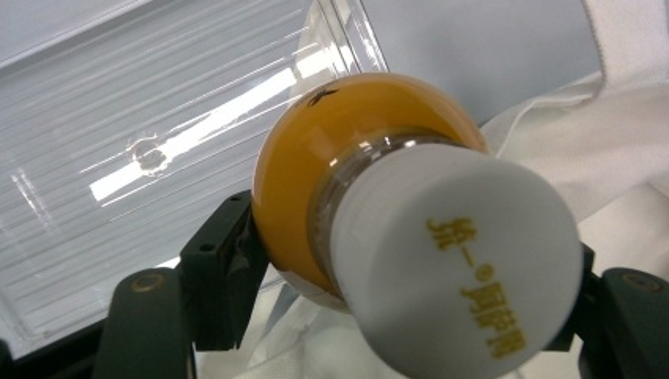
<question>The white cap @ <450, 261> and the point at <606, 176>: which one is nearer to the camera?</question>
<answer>The white cap @ <450, 261> is closest.</answer>
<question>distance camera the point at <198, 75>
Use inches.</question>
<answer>Somewhere near 7.7 in.</answer>
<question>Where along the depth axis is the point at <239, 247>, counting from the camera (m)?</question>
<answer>It's 0.082 m away.</answer>
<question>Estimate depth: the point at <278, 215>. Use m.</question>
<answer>Around 0.082 m.</answer>
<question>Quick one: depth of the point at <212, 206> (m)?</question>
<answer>Maybe 0.208 m.</answer>
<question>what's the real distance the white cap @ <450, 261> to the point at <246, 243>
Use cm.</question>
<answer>Roughly 5.2 cm.</answer>
